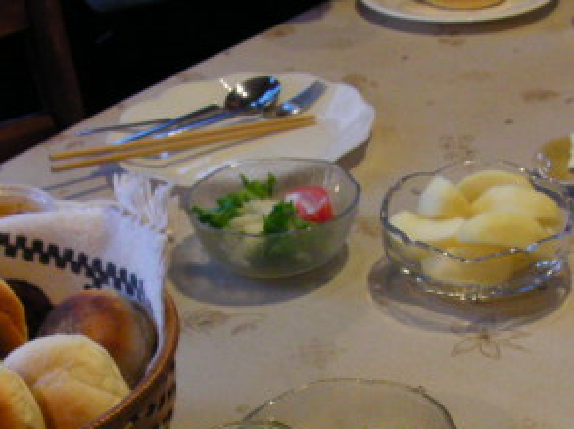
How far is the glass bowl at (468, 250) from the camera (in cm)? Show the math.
Opposite edges: (381, 231), (573, 231)
True size ≈ 13.9 cm
Size in pixels = 573 − 381 = 192 px
Focal length ≈ 1370 px
Distance = focal length × true size / size in pixels = 1370 × 13.9 / 192 = 99.2 cm
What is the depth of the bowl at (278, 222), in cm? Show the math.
Opposite edges: (182, 199), (360, 199)
True size ≈ 13.8 cm
Size in pixels = 360 − 182 = 178 px
Distance = focal length × true size / size in pixels = 1370 × 13.8 / 178 = 106.2 cm
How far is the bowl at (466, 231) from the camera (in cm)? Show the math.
Opposite edges: (381, 230), (573, 230)
True size ≈ 13.9 cm
Size in pixels = 573 − 381 = 192 px
Distance = focal length × true size / size in pixels = 1370 × 13.9 / 192 = 99.2 cm
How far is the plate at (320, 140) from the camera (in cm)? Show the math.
Opposite edges: (122, 166), (373, 125)
True size ≈ 21.6 cm
Size in pixels = √((373 − 122)² + (166 − 125)²) = 254 px
Distance = focal length × true size / size in pixels = 1370 × 21.6 / 254 = 116.5 cm
